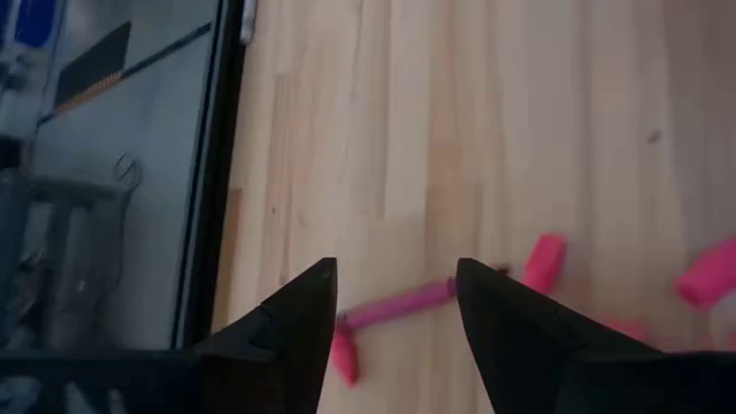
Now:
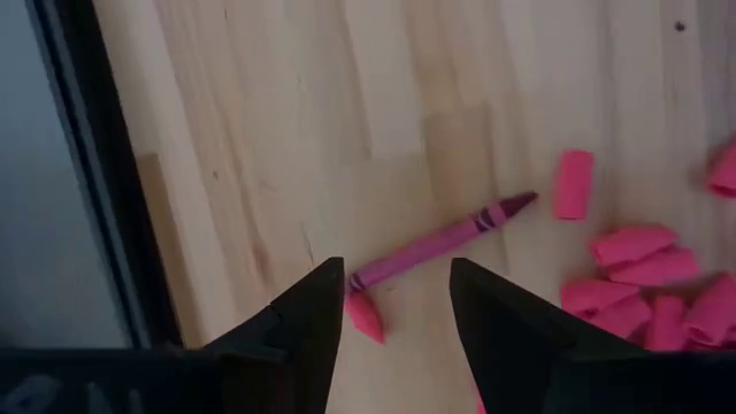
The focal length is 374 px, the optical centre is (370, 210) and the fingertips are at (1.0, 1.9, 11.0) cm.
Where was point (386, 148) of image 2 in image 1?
[395, 208]
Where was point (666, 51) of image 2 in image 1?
[642, 158]
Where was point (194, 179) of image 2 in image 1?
[259, 213]
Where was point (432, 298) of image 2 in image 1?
[407, 352]
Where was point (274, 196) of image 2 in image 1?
[307, 232]
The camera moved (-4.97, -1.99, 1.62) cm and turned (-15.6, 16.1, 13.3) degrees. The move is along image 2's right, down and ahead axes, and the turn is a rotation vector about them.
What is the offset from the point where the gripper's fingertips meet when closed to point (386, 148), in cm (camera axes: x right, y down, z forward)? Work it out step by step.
Match in image 1: (395, 208)
Lens distortion: small
Corrected for the turn = (395, 208) rotated by (15.6, -16.1, -13.3) degrees = (274, 109)
Disparity in x = 274 − 386 = -112 px
Pixels from centre = 274 − 370 = -96 px
Depth = (focal length × move right − pixels from centre × move ahead) / disparity = (374 × (-4.97) − (-96) × 1.62) / (-112) = (-1858.78 − (-155.52)) / (-112) = -1703.26 / (-112) = 15.2 cm
Right of the camera = (x − centre x) × depth / focal length = (386 − 370) × 15.2 / 374 = 0.7 cm
Down from the camera = (y − centre y) × depth / focal length = (148 − 210) × 15.2 / 374 = -2.5 cm
From the fingertips = (right, down, depth) − fingertips = (0.7, -2.5, 15.2) − (1.0, 1.9, 11.0) = (-0.3, -4.4, 4.2) cm
Between the fingers? no
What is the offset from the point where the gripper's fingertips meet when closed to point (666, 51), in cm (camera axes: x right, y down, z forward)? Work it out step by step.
Match in image 1: (642, 158)
Lens distortion: small
Corrected for the turn = (642, 158) rotated by (15.6, -16.1, -13.3) degrees = (494, 15)
Disparity in x = 494 − 666 = -172 px
Pixels from centre = 494 − 370 = 124 px
Depth = (focal length × move right − pixels from centre × move ahead) / disparity = (374 × (-4.97) − 124 × 1.62) / (-172) = (-1858.78 − 200.88) / (-172) = -2059.66 / (-172) = 12.0 cm
Right of the camera = (x − centre x) × depth / focal length = (666 − 370) × 12.0 / 374 = 9.5 cm
Down from the camera = (y − centre y) × depth / focal length = (51 − 210) × 12.0 / 374 = -5.1 cm
From the fingertips = (right, down, depth) − fingertips = (9.5, -5.1, 12.0) − (1.0, 1.9, 11.0) = (8.5, -7.0, 1.0) cm
Between the fingers? no
